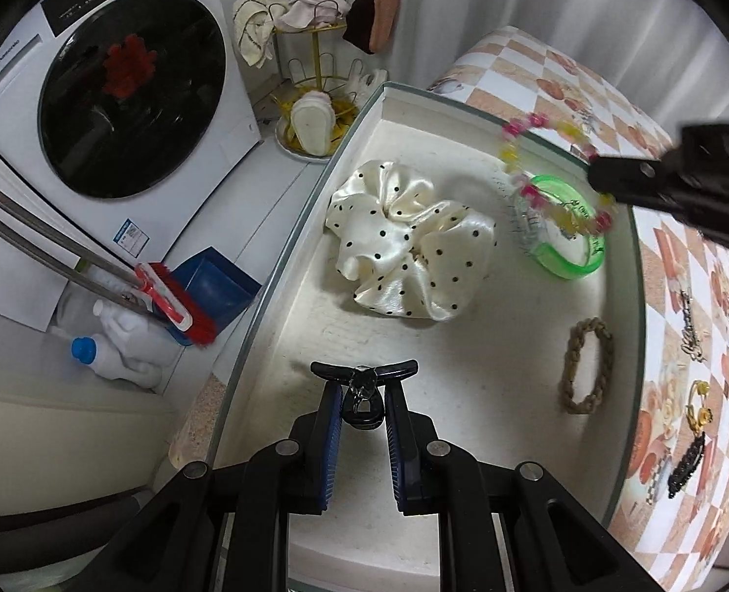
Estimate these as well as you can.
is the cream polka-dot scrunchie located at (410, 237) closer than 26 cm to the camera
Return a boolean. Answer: True
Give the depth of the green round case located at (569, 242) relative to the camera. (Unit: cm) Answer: ~18 cm.
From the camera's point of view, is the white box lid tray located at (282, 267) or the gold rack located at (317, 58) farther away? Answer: The gold rack.
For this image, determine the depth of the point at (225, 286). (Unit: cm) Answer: ~77 cm.
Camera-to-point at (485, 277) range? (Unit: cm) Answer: ~16 cm.
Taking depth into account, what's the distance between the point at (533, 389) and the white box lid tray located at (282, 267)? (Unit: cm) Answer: ~15 cm.
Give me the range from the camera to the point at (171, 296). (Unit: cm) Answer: ~58 cm.
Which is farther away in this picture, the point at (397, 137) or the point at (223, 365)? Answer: The point at (397, 137).
